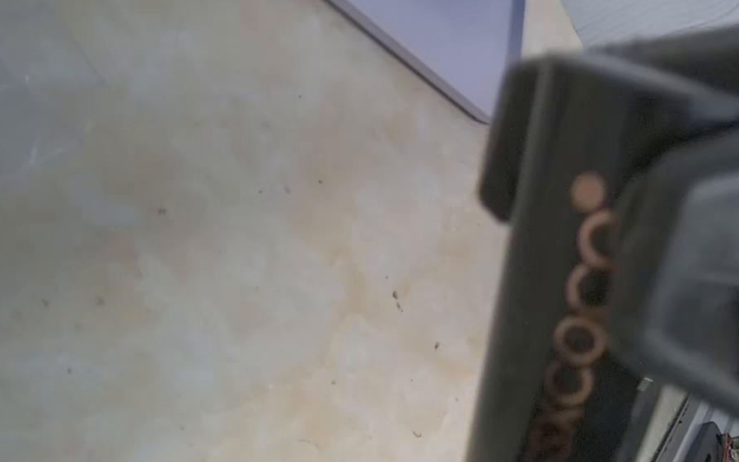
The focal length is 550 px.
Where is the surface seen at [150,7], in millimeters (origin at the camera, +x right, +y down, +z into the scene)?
(-93, -93, 307)

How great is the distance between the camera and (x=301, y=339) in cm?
27.4

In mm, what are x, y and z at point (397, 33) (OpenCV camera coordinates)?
(24, -121, 393)

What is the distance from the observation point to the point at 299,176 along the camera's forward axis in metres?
0.311

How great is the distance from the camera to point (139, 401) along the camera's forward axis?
231mm

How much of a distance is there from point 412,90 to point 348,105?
0.195 ft

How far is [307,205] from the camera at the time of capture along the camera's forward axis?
1.003 ft

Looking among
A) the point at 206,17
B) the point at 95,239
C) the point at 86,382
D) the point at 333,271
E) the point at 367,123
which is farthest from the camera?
the point at 367,123

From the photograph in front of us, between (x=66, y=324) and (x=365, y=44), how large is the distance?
9.11 inches

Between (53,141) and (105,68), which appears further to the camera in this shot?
(105,68)

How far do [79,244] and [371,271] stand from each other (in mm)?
125

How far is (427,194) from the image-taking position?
0.358 metres

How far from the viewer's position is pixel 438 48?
41.4 centimetres

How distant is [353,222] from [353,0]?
5.32 inches

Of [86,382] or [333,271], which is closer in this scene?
[86,382]

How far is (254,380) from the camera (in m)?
0.255

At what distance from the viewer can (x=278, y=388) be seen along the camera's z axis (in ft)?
0.847

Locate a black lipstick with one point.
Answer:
(516, 383)
